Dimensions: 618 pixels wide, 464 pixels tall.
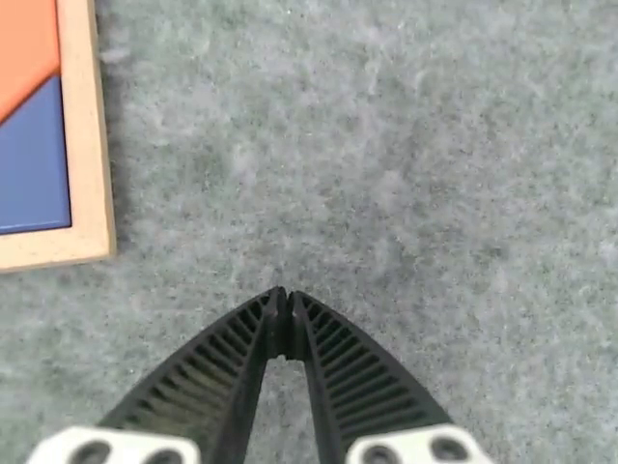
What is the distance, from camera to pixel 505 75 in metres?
0.19

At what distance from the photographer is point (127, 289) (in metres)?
0.14

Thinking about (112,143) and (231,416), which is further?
(112,143)

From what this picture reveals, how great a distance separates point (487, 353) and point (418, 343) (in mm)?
27

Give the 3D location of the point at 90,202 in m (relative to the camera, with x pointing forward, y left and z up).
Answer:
(0.136, 0.071, 0.009)

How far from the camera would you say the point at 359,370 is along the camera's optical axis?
9.9 cm

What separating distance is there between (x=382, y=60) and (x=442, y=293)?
9.6 centimetres

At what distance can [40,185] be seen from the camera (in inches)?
5.26

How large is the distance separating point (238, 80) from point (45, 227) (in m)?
0.08

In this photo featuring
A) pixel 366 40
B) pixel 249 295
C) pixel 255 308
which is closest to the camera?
pixel 255 308

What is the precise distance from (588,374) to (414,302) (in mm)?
76

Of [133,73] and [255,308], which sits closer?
[255,308]

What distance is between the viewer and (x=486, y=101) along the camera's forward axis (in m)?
0.18

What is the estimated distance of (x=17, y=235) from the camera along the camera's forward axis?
12.9 cm

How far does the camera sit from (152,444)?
0.07m

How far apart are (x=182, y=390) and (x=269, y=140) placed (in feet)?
0.32

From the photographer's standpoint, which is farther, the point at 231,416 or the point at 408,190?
the point at 408,190

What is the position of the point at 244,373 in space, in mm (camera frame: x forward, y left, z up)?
(95, 16, -31)

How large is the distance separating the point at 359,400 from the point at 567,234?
0.445ft

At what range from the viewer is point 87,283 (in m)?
0.14

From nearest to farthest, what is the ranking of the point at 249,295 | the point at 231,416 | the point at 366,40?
the point at 231,416 < the point at 249,295 < the point at 366,40

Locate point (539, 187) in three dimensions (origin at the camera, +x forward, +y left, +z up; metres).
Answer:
(0.181, -0.091, 0.019)

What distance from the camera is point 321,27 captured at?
0.572 ft
